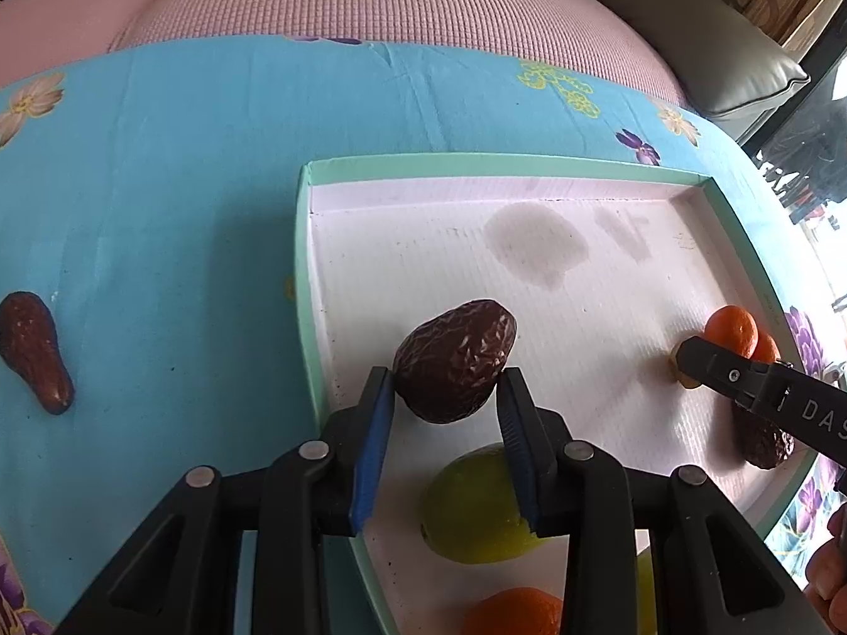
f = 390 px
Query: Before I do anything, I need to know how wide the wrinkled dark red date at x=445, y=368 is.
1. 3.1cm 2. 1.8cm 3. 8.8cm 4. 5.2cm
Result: 1
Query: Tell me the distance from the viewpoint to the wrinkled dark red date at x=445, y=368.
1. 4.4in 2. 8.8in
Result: 1
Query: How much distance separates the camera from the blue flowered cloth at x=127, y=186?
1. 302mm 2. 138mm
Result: 2
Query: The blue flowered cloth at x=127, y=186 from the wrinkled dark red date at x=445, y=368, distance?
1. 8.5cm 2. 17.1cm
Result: 2
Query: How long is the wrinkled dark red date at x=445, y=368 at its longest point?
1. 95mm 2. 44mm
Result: 2
